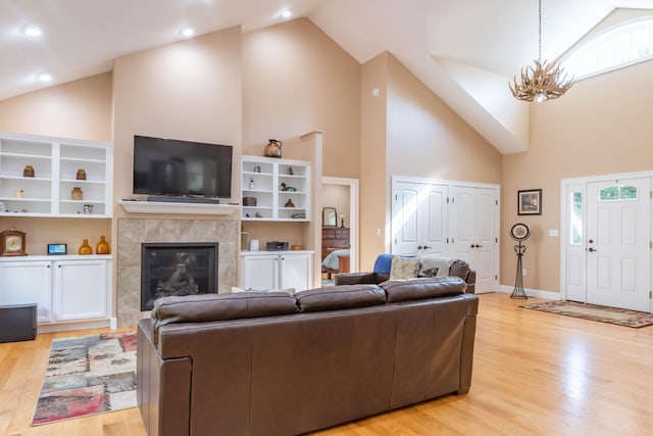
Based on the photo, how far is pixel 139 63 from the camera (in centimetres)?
534

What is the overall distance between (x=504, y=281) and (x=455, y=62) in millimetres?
4309

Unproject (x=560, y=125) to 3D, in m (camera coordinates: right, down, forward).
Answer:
(4.11, -1.63, 7.34)

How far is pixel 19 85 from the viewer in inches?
196

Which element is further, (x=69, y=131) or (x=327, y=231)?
(x=327, y=231)

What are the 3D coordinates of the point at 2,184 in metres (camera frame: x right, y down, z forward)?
(-3.85, -0.40, 4.98)

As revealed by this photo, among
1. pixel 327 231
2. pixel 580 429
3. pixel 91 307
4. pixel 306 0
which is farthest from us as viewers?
pixel 327 231

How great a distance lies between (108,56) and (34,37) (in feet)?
3.76

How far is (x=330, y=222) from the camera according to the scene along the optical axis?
34.1ft

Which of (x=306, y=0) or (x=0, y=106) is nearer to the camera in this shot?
(x=0, y=106)

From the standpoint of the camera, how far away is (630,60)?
6.44 m

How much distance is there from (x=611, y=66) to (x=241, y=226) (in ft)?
20.8

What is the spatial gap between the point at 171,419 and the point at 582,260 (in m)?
7.19

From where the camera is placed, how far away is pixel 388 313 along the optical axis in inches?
104

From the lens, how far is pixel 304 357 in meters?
2.35

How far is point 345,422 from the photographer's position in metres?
2.59

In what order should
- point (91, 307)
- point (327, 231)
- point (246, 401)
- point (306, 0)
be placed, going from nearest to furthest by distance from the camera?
point (246, 401)
point (91, 307)
point (306, 0)
point (327, 231)

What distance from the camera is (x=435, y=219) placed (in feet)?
25.0

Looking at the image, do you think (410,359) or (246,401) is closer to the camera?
(246,401)

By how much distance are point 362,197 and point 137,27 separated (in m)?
4.45

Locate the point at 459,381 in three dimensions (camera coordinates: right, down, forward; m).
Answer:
(0.98, 1.20, 3.07)

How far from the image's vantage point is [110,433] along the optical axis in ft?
8.34

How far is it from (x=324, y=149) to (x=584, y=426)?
222 inches
